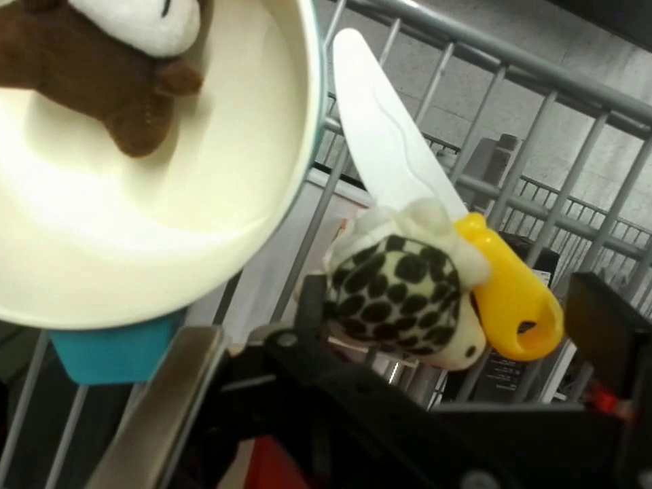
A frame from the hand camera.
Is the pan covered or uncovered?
uncovered
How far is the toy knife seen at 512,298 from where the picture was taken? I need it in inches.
6.1
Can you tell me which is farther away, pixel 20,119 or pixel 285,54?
pixel 20,119
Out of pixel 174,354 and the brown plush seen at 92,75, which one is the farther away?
brown plush seen at 92,75
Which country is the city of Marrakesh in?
Morocco
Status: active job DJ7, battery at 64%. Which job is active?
DJ7
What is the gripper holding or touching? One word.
toy
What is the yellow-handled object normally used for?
cutting food
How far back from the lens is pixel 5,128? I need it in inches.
6.7
